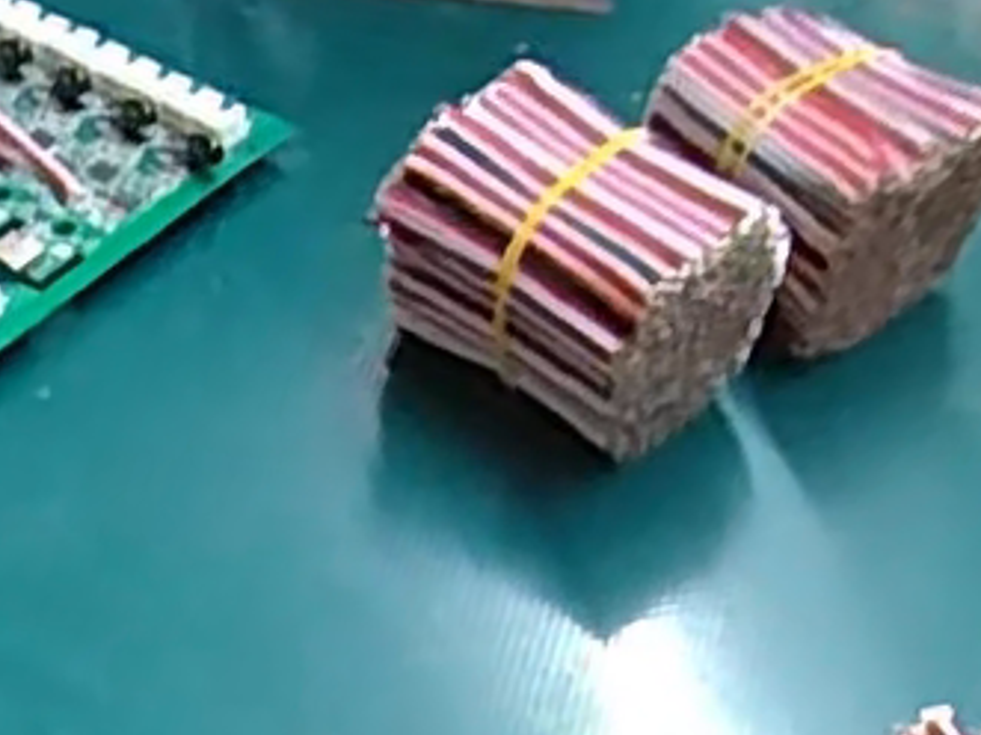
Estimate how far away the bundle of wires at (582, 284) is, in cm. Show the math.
Edge pixels: (401, 157), (743, 366)
True size ≈ 6.3 cm
Size in the image = √((743 − 401)² + (366 − 157)²) = 401 px
Focal length ≈ 1820 px
Depth = focal length × true size ÷ size in the image = 1820 × 6.3 ÷ 401 = 28.6 cm
